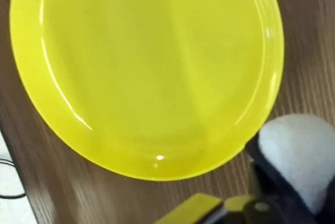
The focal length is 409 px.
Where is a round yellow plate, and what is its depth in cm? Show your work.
Location: (146, 50)
Opposite edges: (14, 60), (283, 60)
Span in pixels = 283 - 14 = 269 px
True span ≈ 18.9 cm
Depth = focal length * true span / span in pixels = 409 * 18.9 / 269 = 28.7 cm
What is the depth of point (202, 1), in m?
0.267
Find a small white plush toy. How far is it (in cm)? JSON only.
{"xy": [300, 153], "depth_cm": 14.6}
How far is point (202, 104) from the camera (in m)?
0.292
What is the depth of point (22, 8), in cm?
28.0
